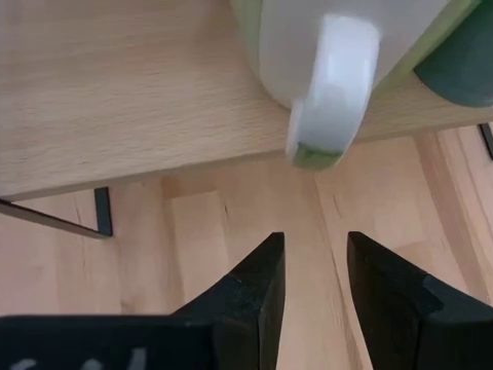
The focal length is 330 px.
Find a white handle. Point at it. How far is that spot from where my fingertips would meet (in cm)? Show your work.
Where the fingertips would meet: pixel (319, 245), depth ≈ 10.9 cm
White handle: pixel (326, 114), depth ≈ 8.3 cm
Ahead = object depth - fingertip depth = 8.3 - 10.9 = -2.6 cm
Right of the fingertips ≈ -0.1 cm
Down from the fingertips ≈ -3.7 cm
Distance = sqrt(ahead^2 + right^2 + down^2) = sqrt((-2.6)^2 + (-0.1)^2 + (-3.7)^2) = 4.5 cm
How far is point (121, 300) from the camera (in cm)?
27.1
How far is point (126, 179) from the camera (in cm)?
15.8
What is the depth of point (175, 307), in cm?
27.5
